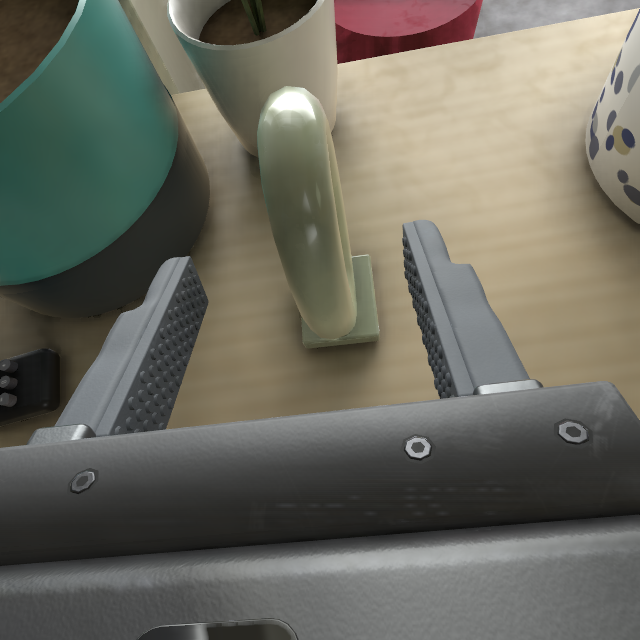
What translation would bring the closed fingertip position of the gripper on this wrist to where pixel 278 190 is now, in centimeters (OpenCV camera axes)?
(-0.7, -2.6, 0.1)

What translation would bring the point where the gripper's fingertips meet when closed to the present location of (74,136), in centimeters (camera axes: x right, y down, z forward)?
(-11.3, -7.1, 6.4)

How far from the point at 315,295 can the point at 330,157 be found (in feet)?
0.24

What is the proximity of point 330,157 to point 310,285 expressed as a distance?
0.07 metres

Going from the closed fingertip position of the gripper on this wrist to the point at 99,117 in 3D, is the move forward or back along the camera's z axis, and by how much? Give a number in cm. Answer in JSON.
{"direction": "forward", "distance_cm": 7.2}

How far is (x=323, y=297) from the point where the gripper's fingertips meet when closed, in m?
0.03

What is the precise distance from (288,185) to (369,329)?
14.7 cm

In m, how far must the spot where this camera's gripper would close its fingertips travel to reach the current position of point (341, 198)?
0.11

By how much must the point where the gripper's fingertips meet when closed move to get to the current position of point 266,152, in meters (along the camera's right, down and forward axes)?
(-0.012, -0.039, 0.002)

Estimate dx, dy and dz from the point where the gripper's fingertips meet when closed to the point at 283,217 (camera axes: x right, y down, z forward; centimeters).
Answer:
(-0.6, -1.8, 0.6)

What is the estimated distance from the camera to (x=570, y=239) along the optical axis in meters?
0.30

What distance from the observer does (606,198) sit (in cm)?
30.3

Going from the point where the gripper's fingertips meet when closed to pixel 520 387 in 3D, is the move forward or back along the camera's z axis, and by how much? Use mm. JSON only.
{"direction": "back", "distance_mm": 72}

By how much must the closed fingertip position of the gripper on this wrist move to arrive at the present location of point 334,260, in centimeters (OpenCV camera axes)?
(1.3, -0.4, 2.1)

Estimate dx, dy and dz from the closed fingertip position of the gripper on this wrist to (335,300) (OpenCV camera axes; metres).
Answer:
(0.014, 0.011, 0.037)

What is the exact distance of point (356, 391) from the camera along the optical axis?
282mm

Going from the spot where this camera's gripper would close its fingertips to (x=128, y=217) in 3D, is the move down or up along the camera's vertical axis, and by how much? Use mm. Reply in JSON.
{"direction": "up", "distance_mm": 43}

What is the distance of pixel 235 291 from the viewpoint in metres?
0.32

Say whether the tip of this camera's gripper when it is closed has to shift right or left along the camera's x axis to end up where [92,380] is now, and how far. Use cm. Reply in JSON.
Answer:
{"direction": "left", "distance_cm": 4.7}

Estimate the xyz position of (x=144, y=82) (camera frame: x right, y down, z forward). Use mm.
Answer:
(-101, -137, 256)
